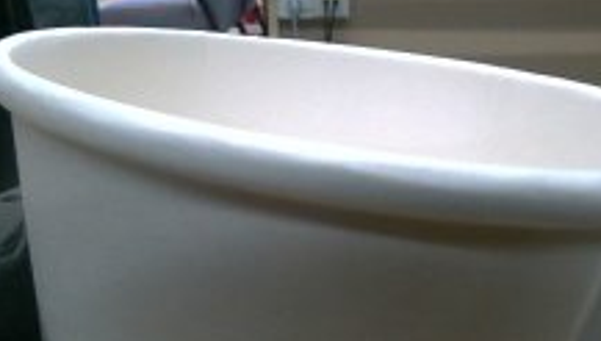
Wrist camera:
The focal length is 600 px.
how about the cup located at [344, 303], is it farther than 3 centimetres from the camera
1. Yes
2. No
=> 1
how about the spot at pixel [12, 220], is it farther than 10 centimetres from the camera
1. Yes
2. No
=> 2
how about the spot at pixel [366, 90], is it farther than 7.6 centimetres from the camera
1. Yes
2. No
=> 1
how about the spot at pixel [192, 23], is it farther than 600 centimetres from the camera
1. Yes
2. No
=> 2
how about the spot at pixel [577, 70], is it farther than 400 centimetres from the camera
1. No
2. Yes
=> 1
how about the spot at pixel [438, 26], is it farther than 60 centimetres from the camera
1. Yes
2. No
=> 1
